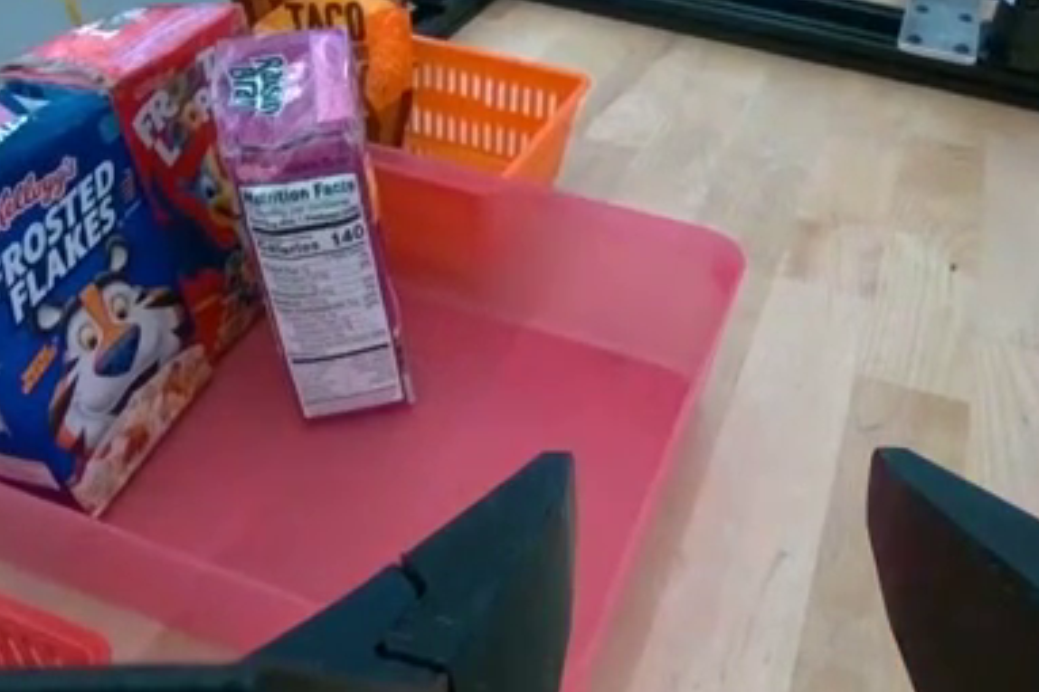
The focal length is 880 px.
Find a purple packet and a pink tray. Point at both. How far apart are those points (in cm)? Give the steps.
Purple packet: at (288, 112), depth ~ 25.6 cm
Pink tray: at (565, 318), depth ~ 37.4 cm
Difference across the image ~ 9.3 cm
Depth difference = 37.4 - 25.6 = 11.8 cm
Total distance = sqrt(difference across the image**2 + depth difference**2) = sqrt(9.3**2 + 11.8**2) = 15.0 cm
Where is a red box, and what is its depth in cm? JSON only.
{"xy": [131, 58], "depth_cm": 27.4}
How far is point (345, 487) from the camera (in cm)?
31.0
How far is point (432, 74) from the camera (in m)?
0.443
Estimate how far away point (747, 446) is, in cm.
33.8
